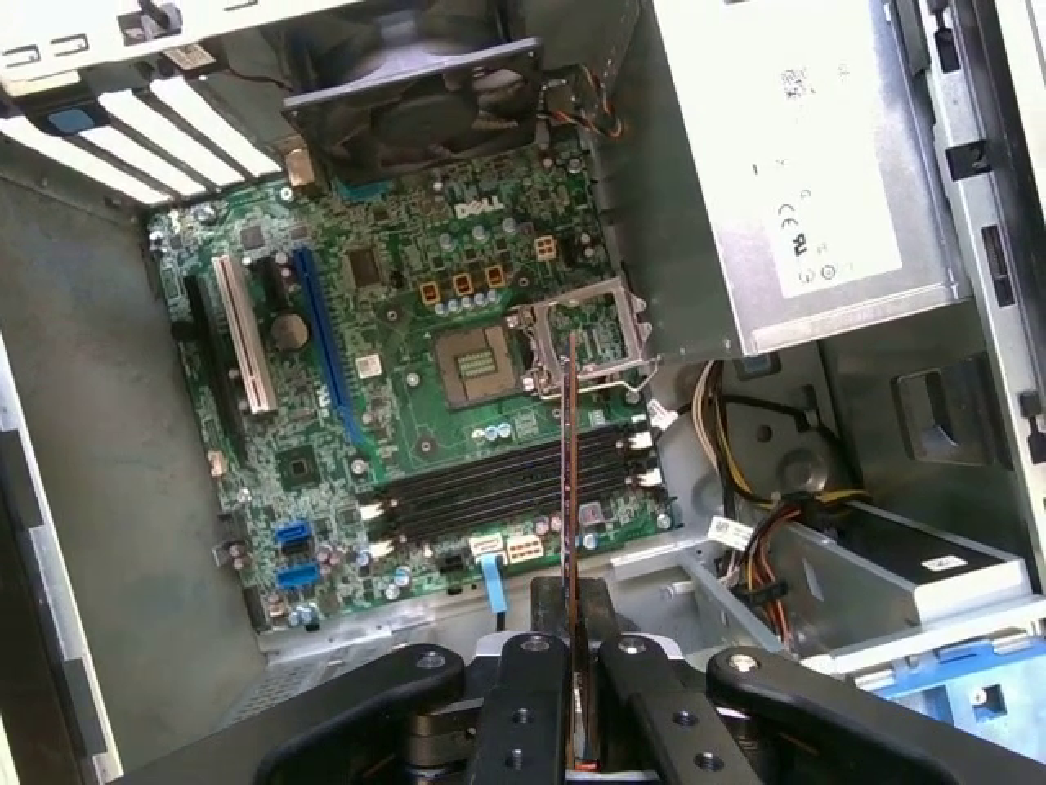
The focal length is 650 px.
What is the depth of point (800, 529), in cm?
31.4
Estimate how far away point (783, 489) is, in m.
0.371
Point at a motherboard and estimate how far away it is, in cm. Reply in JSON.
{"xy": [371, 334], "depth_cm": 35.7}
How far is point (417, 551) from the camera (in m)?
0.360
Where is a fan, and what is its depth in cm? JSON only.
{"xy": [419, 85], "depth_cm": 23.0}
